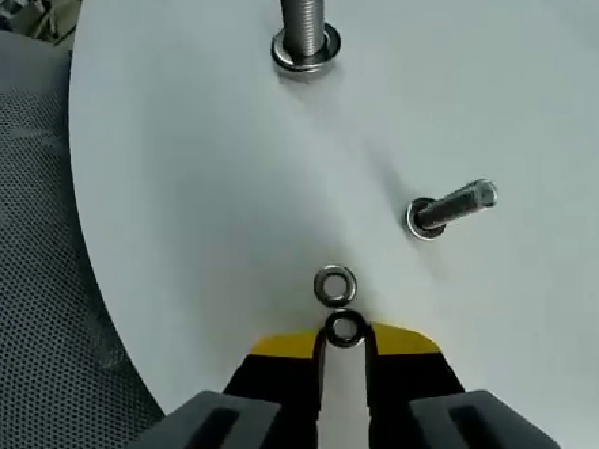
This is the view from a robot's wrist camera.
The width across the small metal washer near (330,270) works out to 2 cm.
